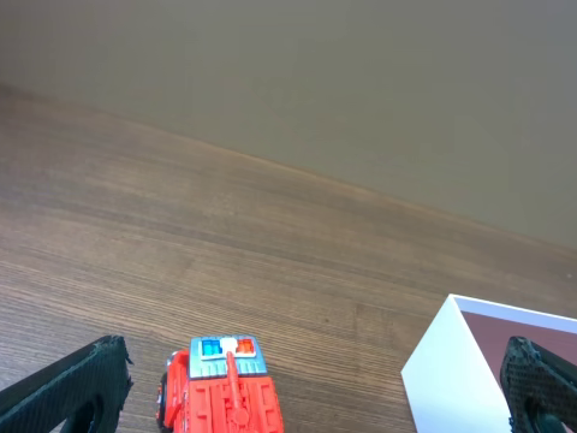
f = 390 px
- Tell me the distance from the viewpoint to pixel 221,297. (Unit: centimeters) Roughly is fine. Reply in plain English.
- In camera coordinates, pixel 221,297 has a depth of 35 cm.
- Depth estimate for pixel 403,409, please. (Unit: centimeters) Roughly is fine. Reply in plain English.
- From where the picture was taken, pixel 403,409 is about 29 cm away.
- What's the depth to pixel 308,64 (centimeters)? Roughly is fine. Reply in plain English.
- The camera depth at pixel 308,64 is 54 cm.
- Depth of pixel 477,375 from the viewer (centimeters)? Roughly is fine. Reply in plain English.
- Measured from the camera, pixel 477,375 is 22 cm away.
